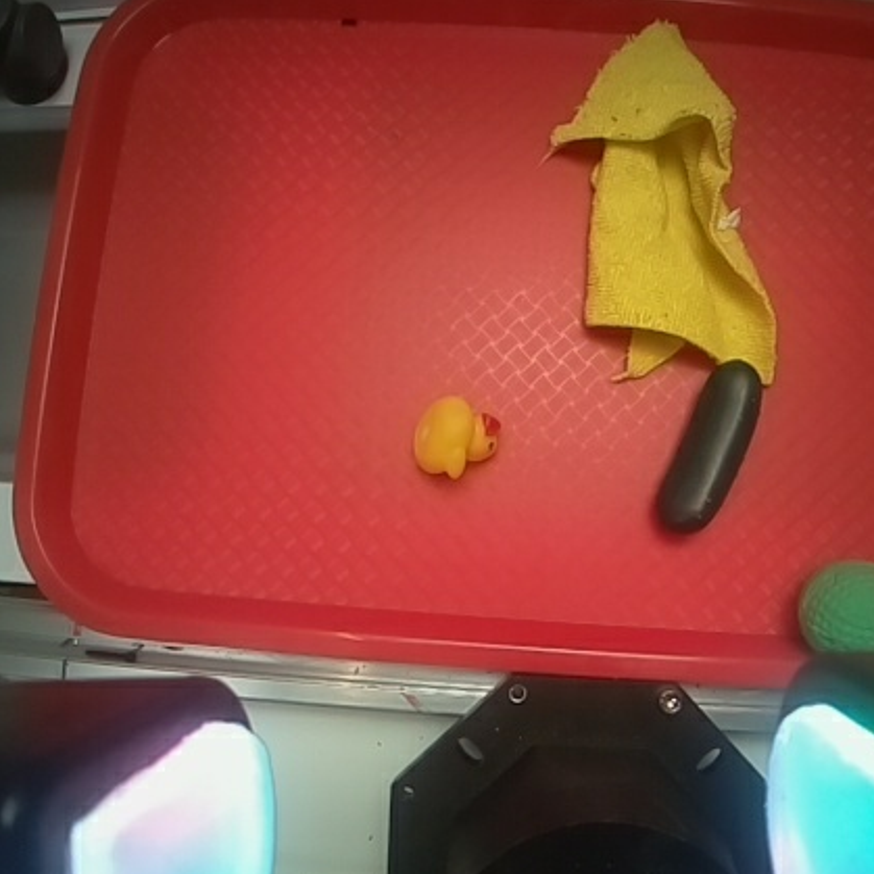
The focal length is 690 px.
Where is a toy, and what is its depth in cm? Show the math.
Pixel: (455, 439)
Opposite edges: (414, 438), (497, 438)
Span in the image = 497 - 414 = 83 px
Physical span ~ 3.3 cm
Distance = focal length * physical span / span in the image = 690 * 3.3 / 83 = 27.4 cm
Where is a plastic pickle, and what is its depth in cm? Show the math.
Pixel: (710, 445)
Opposite edges: (676, 533), (748, 366)
Span in the image = sqrt((748 - 676)**2 + (533 - 366)**2) = 182 px
Physical span ~ 7.2 cm
Distance = focal length * physical span / span in the image = 690 * 7.2 / 182 = 27.3 cm
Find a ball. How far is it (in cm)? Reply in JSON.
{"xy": [850, 608], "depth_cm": 25.8}
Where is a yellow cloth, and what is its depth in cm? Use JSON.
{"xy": [668, 213], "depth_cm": 29.0}
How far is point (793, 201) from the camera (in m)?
0.30
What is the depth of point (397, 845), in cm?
25.5
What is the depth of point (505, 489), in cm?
28.8
